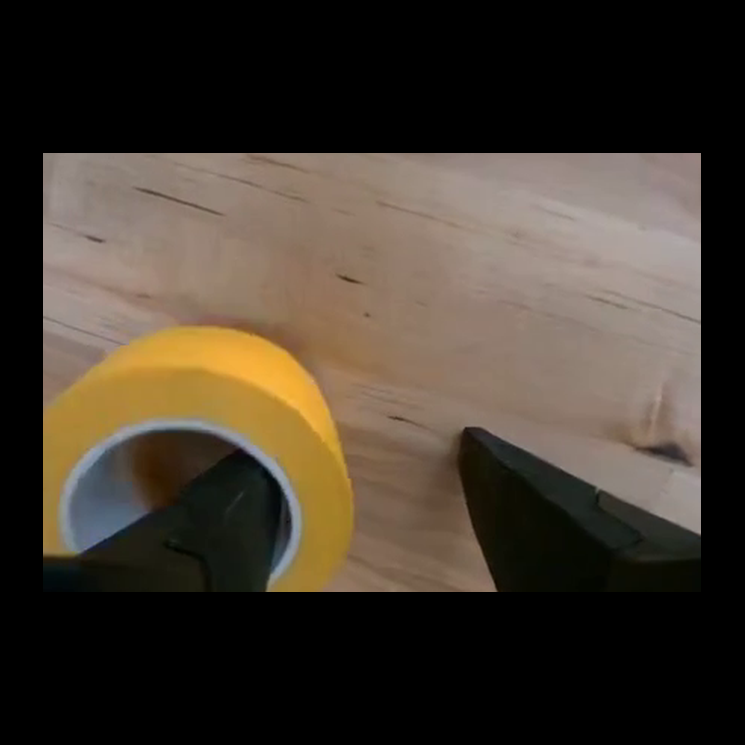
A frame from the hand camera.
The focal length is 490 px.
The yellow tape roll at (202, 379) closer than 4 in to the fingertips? Yes.
